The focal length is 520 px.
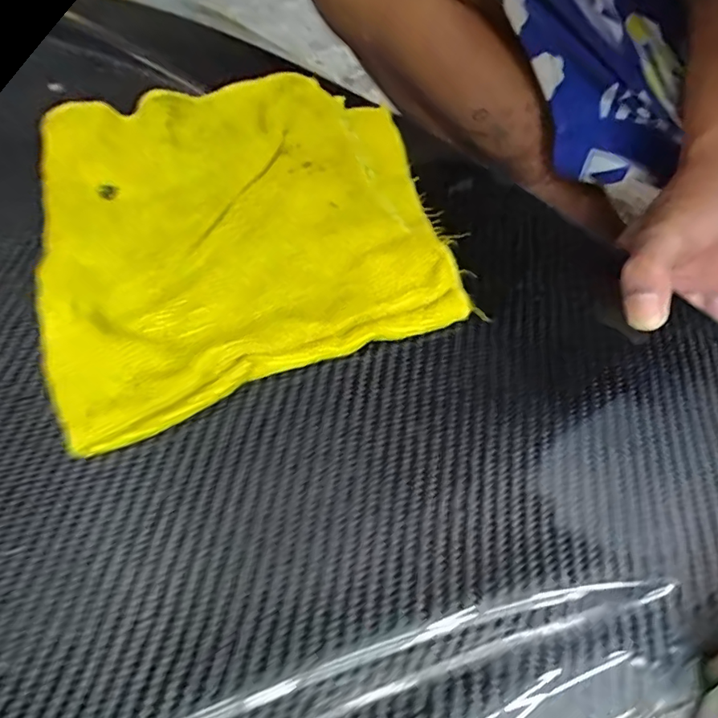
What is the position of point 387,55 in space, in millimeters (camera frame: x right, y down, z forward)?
(20, -212, 362)

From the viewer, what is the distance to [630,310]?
256 mm

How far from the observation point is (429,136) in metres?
0.401

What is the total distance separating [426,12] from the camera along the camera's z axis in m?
0.332

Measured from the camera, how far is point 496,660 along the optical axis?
177 millimetres

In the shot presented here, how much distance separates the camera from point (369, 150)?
1.009 feet

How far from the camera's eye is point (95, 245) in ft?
0.806

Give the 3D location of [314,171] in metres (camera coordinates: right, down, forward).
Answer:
(-0.025, -0.105, 0.292)

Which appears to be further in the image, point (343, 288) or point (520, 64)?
point (520, 64)

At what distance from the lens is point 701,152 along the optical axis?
293 mm

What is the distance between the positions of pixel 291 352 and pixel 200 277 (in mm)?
61

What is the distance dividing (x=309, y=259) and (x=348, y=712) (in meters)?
0.183

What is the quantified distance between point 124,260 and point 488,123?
25.6 centimetres

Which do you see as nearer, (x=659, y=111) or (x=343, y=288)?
(x=343, y=288)

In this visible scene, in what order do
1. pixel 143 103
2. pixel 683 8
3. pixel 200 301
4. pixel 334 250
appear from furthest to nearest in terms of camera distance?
pixel 683 8 → pixel 143 103 → pixel 334 250 → pixel 200 301

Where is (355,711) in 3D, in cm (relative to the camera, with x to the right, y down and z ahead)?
(-0.1, 11.4, 16.8)

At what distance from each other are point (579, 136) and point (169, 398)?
31.1cm

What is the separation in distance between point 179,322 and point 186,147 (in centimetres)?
11.9

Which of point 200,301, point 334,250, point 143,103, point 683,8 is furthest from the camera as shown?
point 683,8

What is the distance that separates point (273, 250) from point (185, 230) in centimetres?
4.6

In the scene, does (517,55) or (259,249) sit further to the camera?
(517,55)

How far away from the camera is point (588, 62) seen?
0.321 meters

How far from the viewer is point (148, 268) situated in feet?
0.800
